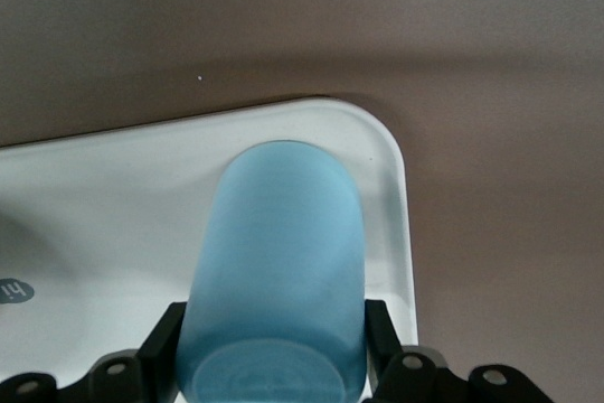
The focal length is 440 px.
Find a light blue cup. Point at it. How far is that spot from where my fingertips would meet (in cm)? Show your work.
Where the fingertips would meet: at (278, 320), depth: about 16.4 cm
Light blue cup: at (271, 347), depth: about 11.5 cm
Forward = object depth - fingertip depth = 11.5 - 16.4 = -4.9 cm
Right of the fingertips: about 0.1 cm
Down from the fingertips: about -1.1 cm
Distance = sqrt(forward^2 + right^2 + down^2) = sqrt((-4.9)^2 + 0.1^2 + (-1.1)^2) = 5.0 cm
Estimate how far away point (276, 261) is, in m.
0.131
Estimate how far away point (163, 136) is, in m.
0.180
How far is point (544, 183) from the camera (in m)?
0.189
